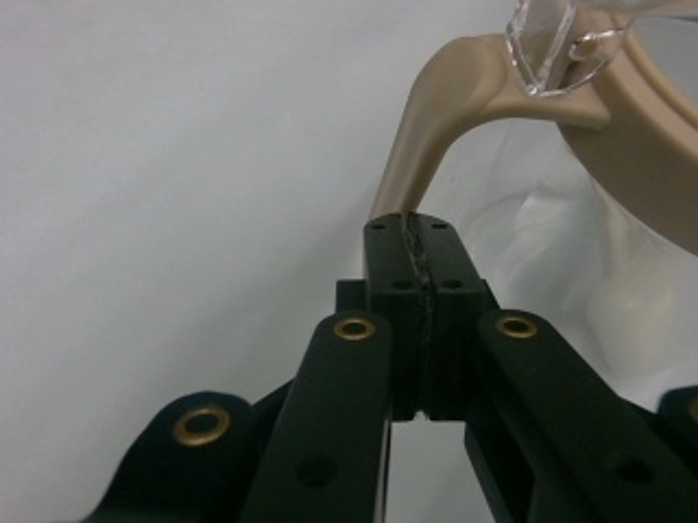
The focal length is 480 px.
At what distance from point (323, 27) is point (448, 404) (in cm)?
18.9

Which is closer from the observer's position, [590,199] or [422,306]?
[422,306]

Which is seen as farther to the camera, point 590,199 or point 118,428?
point 590,199

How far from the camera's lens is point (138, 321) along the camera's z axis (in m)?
0.14

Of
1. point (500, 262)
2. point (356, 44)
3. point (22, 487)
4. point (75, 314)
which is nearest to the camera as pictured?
point (22, 487)

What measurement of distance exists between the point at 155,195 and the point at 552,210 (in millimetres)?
144

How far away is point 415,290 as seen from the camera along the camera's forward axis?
8.3 cm

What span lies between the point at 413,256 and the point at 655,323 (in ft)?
0.37

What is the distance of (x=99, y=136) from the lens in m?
0.17

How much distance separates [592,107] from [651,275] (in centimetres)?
11.6

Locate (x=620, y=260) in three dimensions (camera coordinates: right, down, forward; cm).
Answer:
(9.9, 0.0, 16.8)

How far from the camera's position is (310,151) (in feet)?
0.59

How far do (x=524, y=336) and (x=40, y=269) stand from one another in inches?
5.65

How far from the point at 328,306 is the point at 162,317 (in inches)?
1.95

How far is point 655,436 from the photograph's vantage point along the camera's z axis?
5.2 cm

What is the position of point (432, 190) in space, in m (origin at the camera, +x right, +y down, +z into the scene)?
(0.032, -0.026, 0.176)

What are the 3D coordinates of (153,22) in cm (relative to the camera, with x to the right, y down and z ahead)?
(-8.4, -10.3, 20.7)

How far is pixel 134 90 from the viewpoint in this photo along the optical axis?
7.36 inches

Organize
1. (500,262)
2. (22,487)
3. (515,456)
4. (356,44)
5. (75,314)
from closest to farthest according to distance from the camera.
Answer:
(515,456), (22,487), (75,314), (500,262), (356,44)

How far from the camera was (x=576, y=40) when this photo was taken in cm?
7.5

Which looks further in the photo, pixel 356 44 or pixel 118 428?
pixel 356 44

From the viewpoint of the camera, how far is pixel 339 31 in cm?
21.5

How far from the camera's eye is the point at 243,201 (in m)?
0.17
